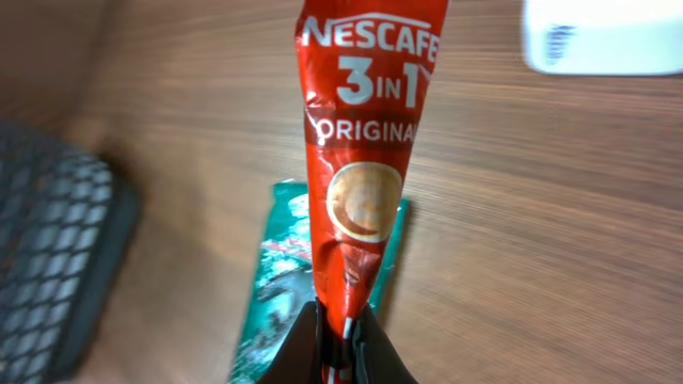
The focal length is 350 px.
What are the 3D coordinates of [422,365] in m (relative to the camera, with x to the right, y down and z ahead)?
(0.060, 0.126, 0.248)

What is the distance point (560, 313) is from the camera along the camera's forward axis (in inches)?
8.33

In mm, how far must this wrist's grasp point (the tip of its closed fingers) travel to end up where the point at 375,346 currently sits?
29

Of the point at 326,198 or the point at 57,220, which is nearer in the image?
the point at 326,198

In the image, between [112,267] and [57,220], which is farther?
[112,267]

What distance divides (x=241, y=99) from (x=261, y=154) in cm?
8.5

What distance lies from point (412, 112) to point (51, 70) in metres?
0.831

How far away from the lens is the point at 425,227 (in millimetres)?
267

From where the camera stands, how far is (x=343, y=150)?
0.071 metres

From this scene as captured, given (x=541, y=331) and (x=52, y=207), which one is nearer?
(x=541, y=331)

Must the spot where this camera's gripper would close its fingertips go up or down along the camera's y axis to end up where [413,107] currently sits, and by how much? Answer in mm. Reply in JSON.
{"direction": "up", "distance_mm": 52}

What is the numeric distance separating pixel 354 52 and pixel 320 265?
1.83 inches

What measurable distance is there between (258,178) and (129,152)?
0.292 m

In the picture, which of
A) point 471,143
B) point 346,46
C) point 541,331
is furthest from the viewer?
point 471,143

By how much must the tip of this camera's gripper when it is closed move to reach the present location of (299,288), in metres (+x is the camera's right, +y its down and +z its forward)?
(-0.033, 0.049, 0.204)

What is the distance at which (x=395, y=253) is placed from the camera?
0.275 metres

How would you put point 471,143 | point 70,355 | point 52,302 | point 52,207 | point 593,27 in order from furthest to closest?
point 70,355, point 52,302, point 52,207, point 471,143, point 593,27

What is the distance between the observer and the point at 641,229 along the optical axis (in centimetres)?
19.9

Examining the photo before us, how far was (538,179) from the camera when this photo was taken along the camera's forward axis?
232 millimetres

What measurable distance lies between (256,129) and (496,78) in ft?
0.817

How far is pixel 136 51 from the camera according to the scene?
592mm

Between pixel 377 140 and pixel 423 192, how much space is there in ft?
0.692

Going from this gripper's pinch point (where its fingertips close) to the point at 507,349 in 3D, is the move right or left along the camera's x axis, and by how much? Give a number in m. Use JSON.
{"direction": "right", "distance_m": 0.110}

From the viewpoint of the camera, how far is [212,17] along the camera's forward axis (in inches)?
19.10

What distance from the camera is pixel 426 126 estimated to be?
28.3cm

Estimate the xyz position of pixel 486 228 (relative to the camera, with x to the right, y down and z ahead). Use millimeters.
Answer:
(104, 27, 244)

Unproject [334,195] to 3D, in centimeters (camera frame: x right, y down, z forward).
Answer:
(-0.1, 0.1, 7.4)
